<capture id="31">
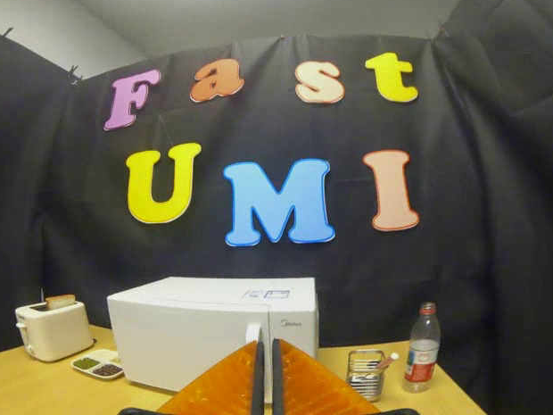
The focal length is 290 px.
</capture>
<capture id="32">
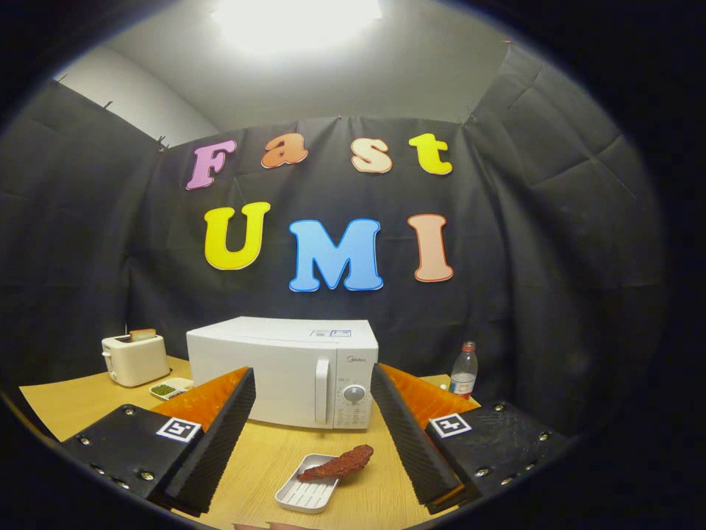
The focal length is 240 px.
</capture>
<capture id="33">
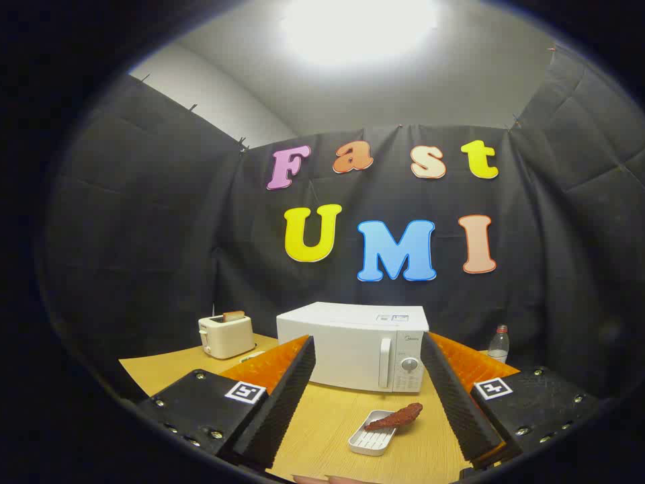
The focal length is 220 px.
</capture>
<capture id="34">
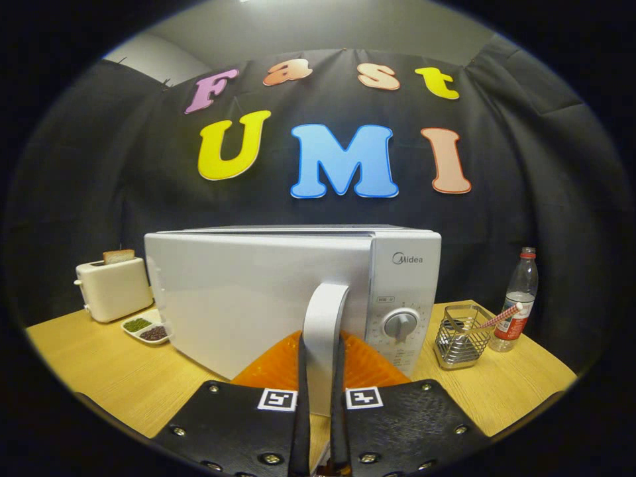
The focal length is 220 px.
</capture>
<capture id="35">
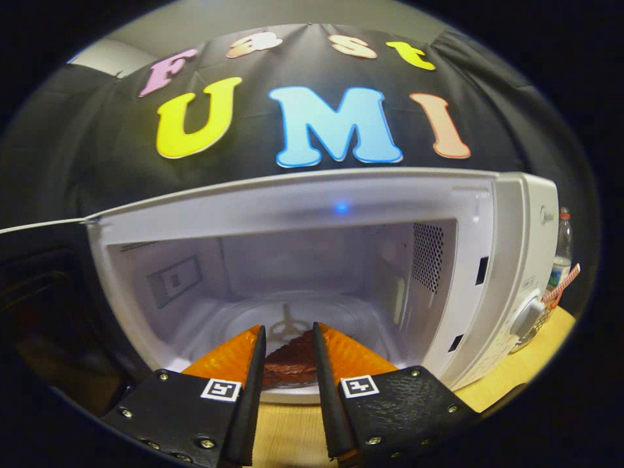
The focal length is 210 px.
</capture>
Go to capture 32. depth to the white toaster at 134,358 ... 41 cm
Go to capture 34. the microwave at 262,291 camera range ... 15 cm
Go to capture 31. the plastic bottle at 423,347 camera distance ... 40 cm
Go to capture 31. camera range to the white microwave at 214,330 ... 42 cm
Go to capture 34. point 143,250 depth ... 71 cm
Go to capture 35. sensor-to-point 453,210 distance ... 10 cm
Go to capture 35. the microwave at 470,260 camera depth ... 11 cm
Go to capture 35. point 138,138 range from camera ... 46 cm
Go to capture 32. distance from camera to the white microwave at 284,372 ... 38 cm
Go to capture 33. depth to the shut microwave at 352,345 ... 46 cm
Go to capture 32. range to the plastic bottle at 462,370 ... 42 cm
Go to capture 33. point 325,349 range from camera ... 49 cm
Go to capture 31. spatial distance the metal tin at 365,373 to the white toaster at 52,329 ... 74 cm
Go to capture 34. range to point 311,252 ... 14 cm
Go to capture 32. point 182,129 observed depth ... 148 cm
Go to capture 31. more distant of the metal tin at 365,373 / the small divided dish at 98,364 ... The small divided dish
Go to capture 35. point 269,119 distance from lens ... 48 cm
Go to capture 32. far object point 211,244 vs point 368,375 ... Point 211,244
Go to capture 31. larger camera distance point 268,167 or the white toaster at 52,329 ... Point 268,167
